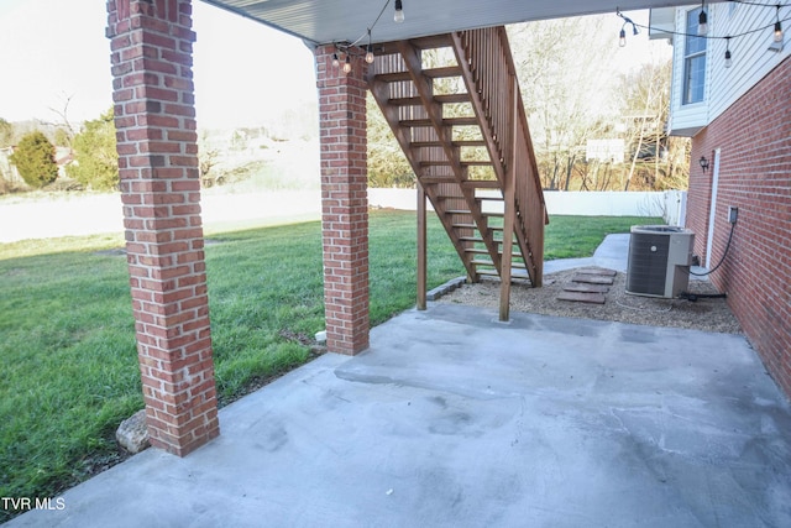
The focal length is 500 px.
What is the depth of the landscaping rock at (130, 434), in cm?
295.5
